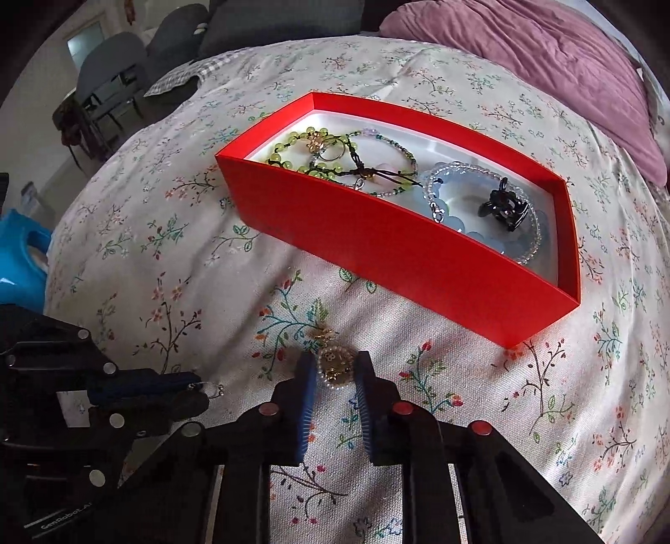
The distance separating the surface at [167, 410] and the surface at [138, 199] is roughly 8 in.
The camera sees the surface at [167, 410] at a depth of 3 in.
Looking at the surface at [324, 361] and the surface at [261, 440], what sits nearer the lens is the surface at [261, 440].
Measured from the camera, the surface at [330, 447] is 4 in away.
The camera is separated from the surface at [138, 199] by 7 in.
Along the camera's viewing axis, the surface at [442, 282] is 4 in out.
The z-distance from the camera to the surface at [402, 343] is 5 in.
